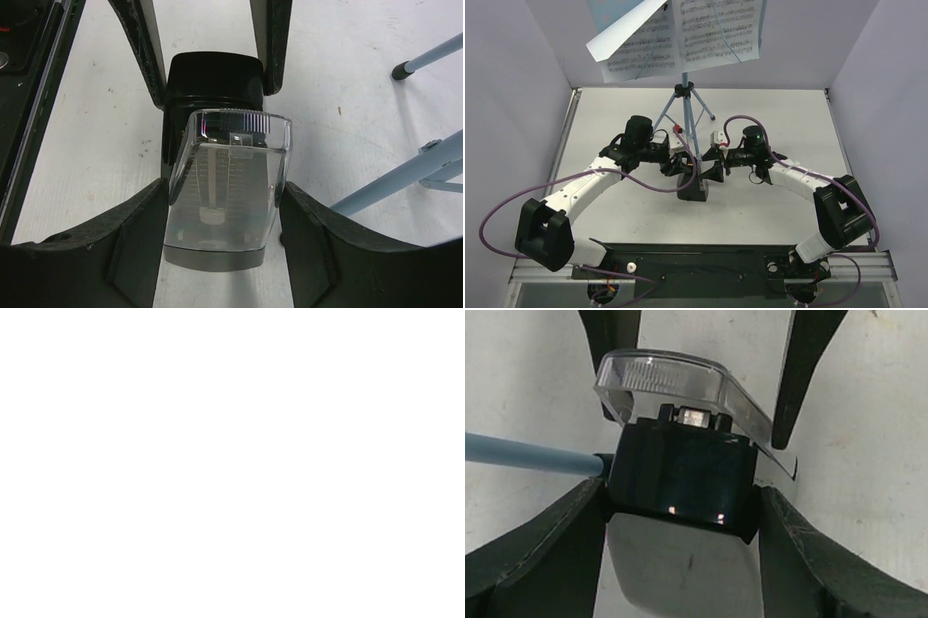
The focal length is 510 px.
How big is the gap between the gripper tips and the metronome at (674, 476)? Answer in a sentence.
Distance from the claw tips to the metronome at (674, 476) is estimated at 1.9 cm.
